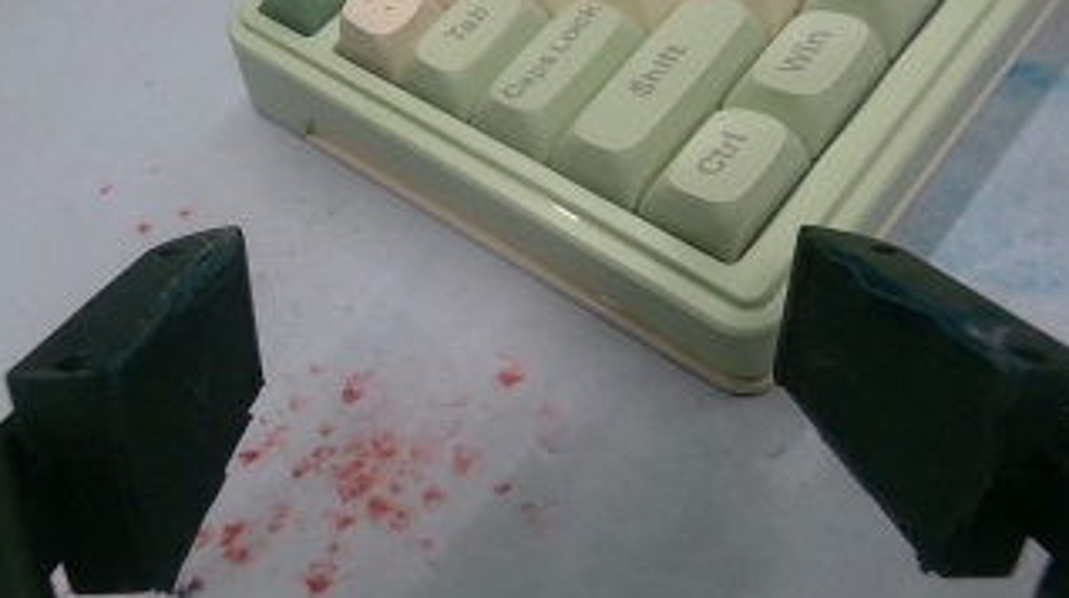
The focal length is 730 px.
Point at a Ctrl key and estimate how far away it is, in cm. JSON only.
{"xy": [731, 176], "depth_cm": 11.0}
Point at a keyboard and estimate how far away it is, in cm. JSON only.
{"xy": [640, 92], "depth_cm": 12.1}
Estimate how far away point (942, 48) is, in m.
0.118
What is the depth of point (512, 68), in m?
0.132
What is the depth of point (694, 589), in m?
0.112
